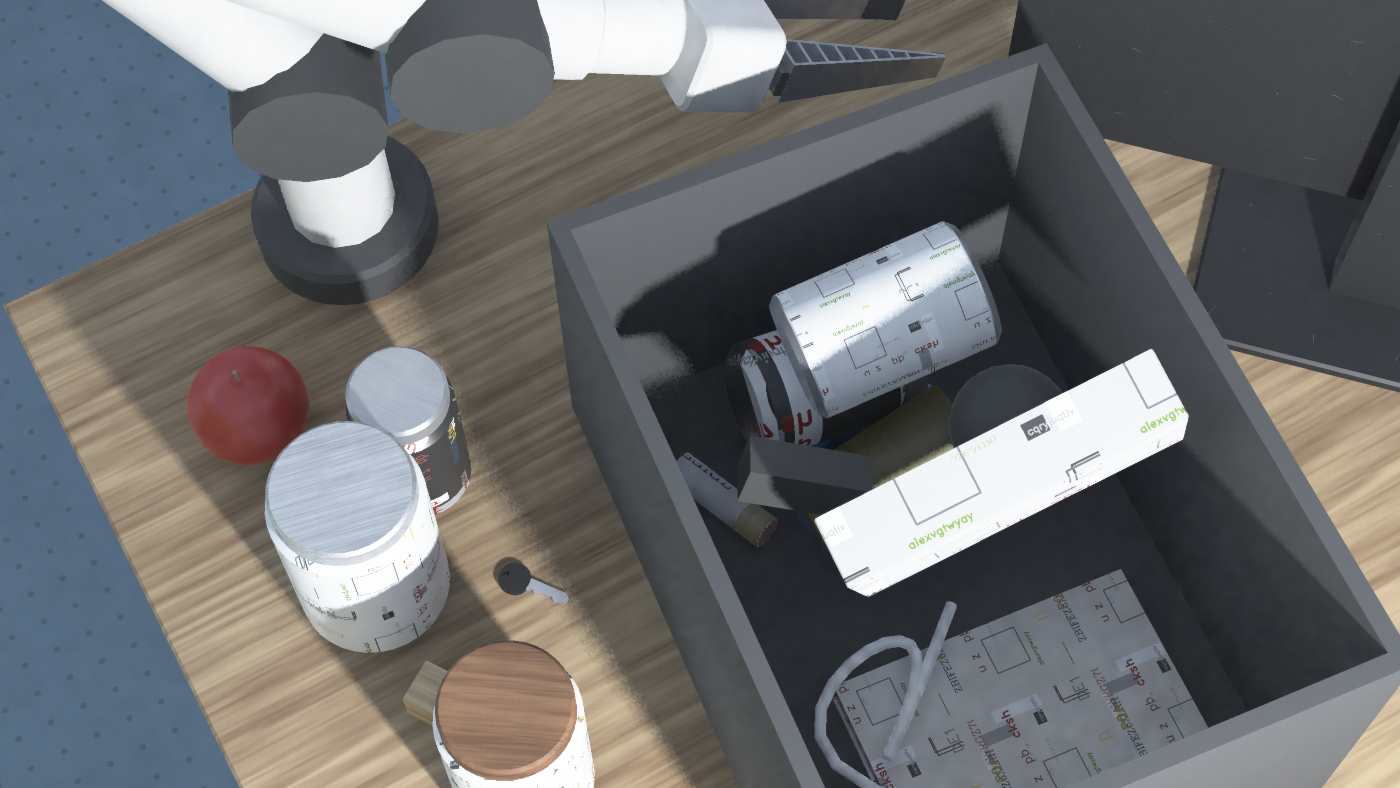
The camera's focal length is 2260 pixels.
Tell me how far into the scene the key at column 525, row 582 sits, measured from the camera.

1.36 m.

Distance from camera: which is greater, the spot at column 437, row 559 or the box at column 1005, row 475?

The spot at column 437, row 559.

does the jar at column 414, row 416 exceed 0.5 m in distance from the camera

Yep.

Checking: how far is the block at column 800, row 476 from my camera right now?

1.19 m.

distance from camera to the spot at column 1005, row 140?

1.32 m.

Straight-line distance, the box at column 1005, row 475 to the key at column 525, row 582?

0.35 m.

